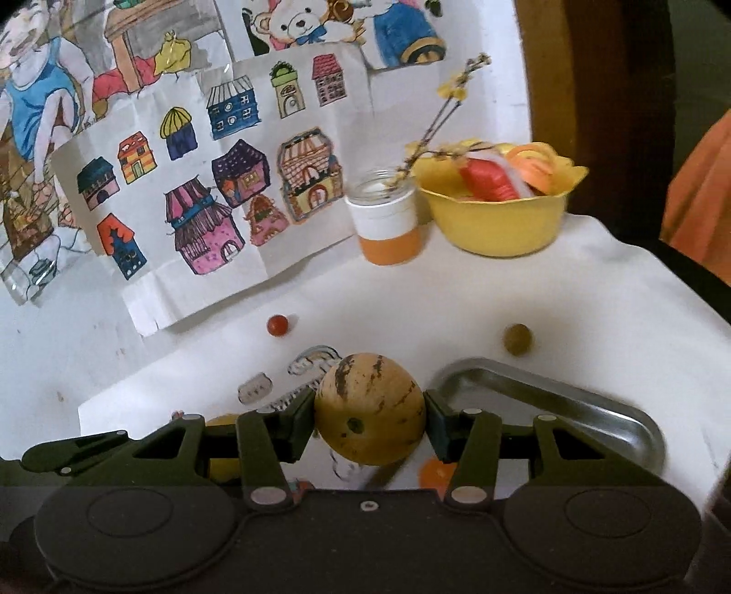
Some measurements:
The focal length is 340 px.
**How far away does the jar at pixel 389,224 sit from the point where this was shot in mm? Roughly is fine. Return JSON.**
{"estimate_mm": 387}

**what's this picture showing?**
a black gripper holding a round yellowish melon-like fruit over a white table with a metal tray, a jar and a yellow bowl on it.

**Which is at a greater distance from the camera, the brown round fruit at pixel 517,339 or the yellow bowl at pixel 498,220? Return JSON.**
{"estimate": "yellow bowl"}

**Is it the round striped melon at pixel 369,409 or the white desk at pixel 457,302 that's farther from the camera? Return JSON.**
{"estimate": "white desk"}

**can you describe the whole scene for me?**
a white table has a silver metal tray, a white and orange jar, and a yellow bowl with red and orange things in it. the wall behind is covered with colourful drawings, including a sheet of little houses. in front, a black gripper has a round yellowish fruit with dark streaks between its fingers.

**Checking: how far is the tray at pixel 571,402 from my camera right now in mm? Roughly is fine. Return JSON.**
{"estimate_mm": 223}

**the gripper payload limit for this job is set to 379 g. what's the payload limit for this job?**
379 g

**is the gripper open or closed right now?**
it's partly open, with its fingers closed in on a round fruit.

